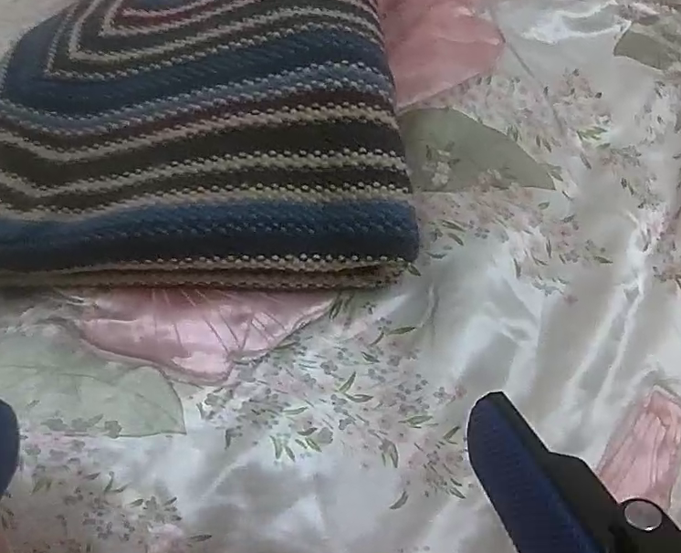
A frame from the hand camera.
distance camera to the spot at (600, 155) ... 31.7 centimeters
more remote of the spot at (430, 37) and the spot at (550, 335) ... the spot at (430, 37)
camera-nearest of the spot at (611, 76) and the spot at (56, 72) ... the spot at (56, 72)
measured depth of the spot at (196, 398) ... 26.9 centimeters
